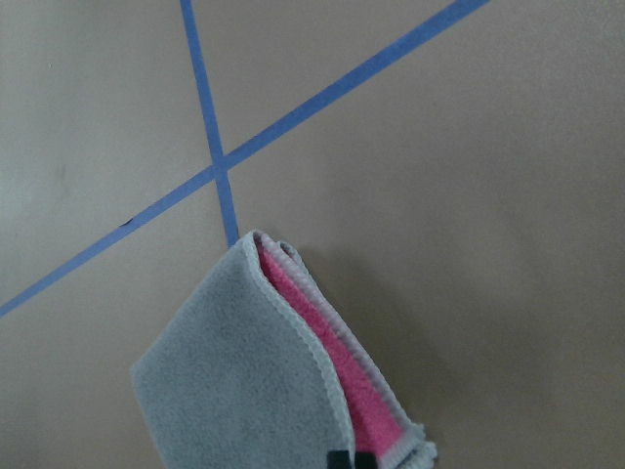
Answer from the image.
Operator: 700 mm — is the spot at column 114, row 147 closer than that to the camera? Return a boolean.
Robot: True
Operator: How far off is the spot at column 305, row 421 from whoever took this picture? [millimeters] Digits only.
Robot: 197
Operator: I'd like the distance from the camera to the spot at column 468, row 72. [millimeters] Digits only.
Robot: 199
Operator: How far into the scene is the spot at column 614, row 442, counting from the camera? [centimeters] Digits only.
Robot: 15.1
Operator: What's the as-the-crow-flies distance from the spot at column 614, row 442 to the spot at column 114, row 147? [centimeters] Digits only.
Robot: 35.6
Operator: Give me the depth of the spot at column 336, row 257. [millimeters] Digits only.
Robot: 223
